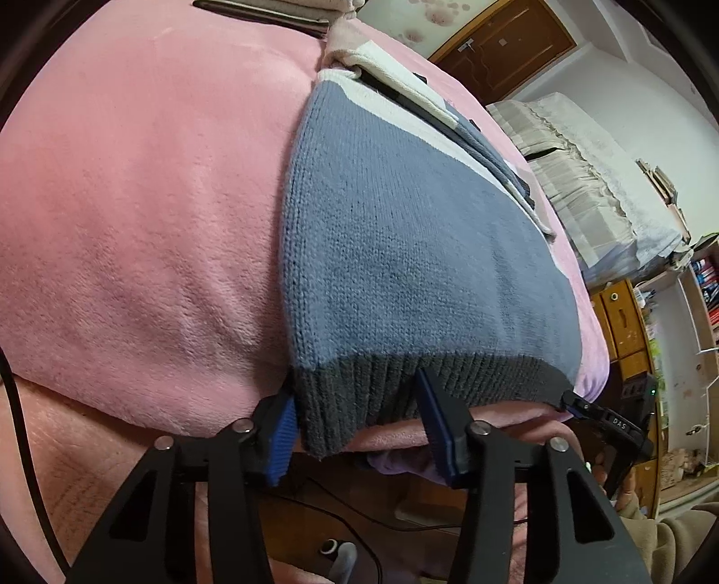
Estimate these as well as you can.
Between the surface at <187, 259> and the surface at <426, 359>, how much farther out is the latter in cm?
3.9

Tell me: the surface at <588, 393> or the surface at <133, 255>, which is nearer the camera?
surface at <133, 255>

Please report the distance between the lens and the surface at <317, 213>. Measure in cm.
10.1

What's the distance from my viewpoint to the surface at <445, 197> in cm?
16.3

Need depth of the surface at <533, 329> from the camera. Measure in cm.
18.3

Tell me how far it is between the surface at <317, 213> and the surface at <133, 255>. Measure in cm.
7.0

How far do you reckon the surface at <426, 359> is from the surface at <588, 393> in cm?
49.9

